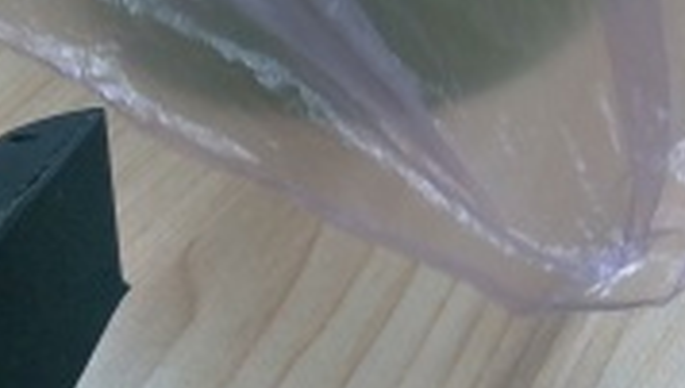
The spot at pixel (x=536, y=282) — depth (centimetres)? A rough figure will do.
17 centimetres
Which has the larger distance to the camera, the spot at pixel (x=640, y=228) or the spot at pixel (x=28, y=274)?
the spot at pixel (x=640, y=228)
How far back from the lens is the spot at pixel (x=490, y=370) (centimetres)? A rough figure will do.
17 centimetres
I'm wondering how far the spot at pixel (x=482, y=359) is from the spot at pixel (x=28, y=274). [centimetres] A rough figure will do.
11 centimetres
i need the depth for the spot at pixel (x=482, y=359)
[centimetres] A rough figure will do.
17 centimetres
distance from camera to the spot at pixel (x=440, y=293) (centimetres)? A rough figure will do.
18 centimetres
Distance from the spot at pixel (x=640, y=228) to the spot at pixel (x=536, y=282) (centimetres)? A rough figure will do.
2 centimetres
